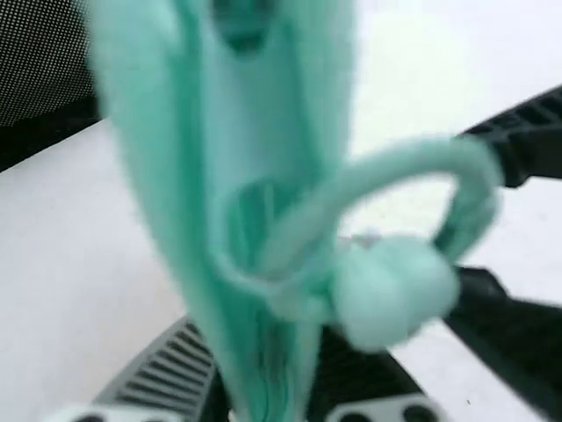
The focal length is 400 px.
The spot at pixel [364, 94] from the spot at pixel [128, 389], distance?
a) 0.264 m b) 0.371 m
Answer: a
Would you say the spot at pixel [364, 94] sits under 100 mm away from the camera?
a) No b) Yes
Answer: a
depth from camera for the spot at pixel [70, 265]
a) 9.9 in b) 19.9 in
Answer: a
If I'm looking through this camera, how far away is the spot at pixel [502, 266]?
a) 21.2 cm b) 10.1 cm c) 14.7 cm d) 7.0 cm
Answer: a
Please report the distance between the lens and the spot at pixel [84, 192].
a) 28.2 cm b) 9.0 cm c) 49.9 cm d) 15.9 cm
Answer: a
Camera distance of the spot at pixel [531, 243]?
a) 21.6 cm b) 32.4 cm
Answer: a
